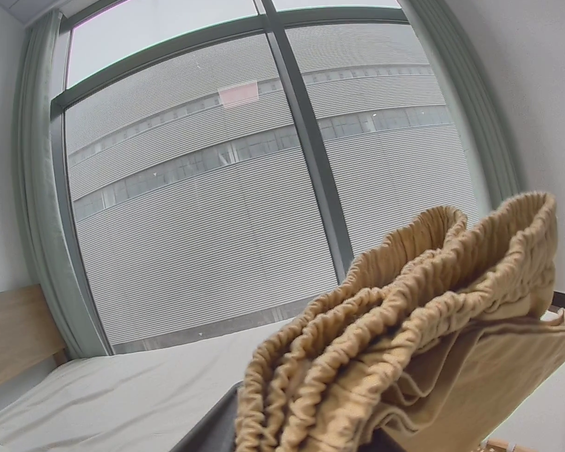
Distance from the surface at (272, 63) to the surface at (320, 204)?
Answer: 84.9 cm
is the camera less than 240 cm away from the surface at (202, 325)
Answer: yes
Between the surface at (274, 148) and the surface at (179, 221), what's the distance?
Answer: 60.5 cm
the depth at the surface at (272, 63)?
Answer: 123.0 cm
